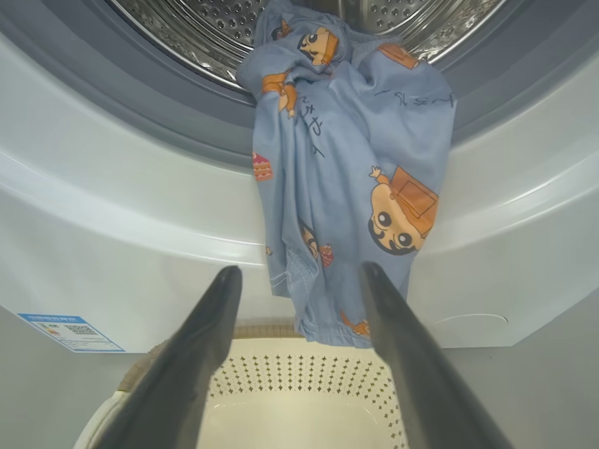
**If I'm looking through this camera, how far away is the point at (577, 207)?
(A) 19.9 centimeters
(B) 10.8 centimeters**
(A)

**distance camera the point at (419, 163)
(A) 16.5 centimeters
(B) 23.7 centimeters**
(A)

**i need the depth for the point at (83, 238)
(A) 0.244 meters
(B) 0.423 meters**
(A)

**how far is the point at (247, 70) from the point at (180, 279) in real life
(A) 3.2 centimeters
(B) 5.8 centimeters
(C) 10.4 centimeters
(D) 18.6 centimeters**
(D)

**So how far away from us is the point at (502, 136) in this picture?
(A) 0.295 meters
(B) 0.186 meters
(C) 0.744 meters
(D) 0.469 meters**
(B)

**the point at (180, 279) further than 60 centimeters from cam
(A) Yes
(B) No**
(B)

